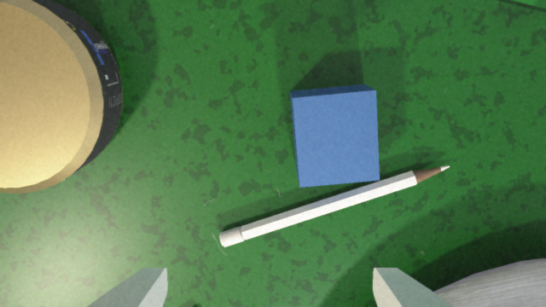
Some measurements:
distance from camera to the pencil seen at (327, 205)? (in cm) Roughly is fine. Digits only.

23

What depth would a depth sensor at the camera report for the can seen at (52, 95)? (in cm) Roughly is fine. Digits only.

19

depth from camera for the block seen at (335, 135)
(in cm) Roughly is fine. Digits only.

20

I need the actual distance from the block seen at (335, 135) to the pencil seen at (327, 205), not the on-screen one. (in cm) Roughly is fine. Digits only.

4

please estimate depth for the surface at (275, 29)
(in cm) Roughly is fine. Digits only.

22

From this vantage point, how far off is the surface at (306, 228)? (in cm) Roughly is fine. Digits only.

24

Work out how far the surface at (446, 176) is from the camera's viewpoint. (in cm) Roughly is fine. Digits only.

24

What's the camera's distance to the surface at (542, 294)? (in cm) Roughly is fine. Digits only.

24

